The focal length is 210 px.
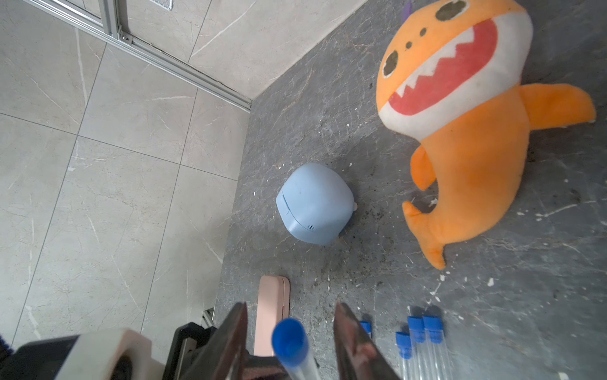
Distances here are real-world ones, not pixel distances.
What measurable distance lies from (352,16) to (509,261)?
44.5 centimetres

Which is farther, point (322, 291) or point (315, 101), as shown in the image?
point (315, 101)

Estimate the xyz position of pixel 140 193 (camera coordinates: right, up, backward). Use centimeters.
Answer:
(-44.9, -1.0, -63.0)

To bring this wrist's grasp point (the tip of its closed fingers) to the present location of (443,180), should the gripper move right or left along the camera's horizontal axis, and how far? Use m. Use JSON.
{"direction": "right", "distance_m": 0.136}

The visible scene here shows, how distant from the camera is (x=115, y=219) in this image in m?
0.594

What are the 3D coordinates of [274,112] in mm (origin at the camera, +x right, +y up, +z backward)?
(-50, 208, -612)

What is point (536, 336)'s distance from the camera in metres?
0.162

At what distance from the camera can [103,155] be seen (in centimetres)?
58.8

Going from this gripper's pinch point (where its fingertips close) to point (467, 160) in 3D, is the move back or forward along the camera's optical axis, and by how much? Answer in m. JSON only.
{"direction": "forward", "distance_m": 0.074}

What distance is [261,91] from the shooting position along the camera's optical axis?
30.24 inches

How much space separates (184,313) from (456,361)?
723 mm

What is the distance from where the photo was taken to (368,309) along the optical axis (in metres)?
0.271

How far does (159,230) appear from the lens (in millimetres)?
652

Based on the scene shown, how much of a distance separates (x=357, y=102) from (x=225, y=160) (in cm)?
55.7

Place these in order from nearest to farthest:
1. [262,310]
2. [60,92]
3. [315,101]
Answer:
1. [262,310]
2. [315,101]
3. [60,92]

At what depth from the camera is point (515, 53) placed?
0.157 metres

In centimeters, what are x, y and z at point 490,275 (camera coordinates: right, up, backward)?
(17.6, -7.1, -18.8)

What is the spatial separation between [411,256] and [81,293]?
76.3 centimetres

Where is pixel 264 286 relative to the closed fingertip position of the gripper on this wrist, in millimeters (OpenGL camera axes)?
(-56, -127, -325)

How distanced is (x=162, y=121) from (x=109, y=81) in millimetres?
154

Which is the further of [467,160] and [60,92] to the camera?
[60,92]

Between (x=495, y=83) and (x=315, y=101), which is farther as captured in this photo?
(x=315, y=101)

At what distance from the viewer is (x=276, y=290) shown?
386mm

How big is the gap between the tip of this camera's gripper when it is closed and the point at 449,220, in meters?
0.173

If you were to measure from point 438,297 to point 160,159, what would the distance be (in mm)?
744

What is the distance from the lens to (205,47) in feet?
2.013

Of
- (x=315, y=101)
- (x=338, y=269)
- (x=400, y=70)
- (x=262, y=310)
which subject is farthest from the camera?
(x=315, y=101)
